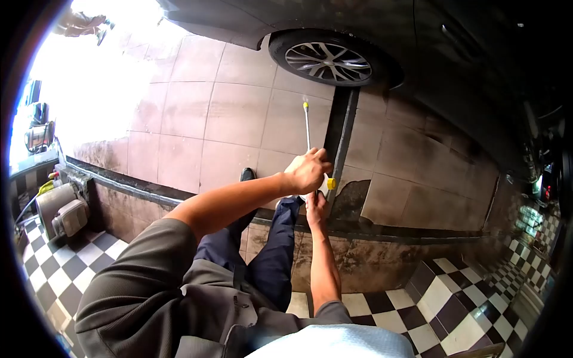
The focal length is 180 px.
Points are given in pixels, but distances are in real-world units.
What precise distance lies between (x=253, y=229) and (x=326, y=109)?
92.4cm

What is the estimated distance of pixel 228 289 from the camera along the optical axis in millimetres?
318

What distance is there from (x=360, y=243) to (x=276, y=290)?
0.977 meters

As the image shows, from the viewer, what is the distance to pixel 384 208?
123.5 cm

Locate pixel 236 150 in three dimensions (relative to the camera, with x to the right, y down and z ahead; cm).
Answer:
(-34.0, -19.2, 110.9)

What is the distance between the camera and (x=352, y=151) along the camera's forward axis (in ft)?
3.692

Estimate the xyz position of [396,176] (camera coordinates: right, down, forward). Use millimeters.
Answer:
(757, -30, 1169)

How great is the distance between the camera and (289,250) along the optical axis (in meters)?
0.727

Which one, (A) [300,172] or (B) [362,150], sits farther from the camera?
(B) [362,150]

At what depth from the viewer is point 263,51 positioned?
966 mm

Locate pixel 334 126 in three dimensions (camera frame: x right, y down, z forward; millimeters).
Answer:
(274, -347, 1112)

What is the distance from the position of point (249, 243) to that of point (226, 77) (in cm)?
115.4

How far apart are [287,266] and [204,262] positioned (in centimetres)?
32.3

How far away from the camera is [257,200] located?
34.7cm

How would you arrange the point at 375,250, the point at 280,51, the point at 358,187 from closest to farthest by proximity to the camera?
the point at 280,51 → the point at 358,187 → the point at 375,250

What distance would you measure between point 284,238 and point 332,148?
66.3 cm

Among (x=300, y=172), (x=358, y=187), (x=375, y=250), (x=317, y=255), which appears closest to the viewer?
(x=300, y=172)

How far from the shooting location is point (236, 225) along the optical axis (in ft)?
2.122

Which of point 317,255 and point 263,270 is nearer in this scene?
point 317,255

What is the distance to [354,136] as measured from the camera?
1.108 metres

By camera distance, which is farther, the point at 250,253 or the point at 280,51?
the point at 250,253

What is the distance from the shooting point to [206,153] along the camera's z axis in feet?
3.598

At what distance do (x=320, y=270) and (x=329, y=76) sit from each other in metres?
1.068
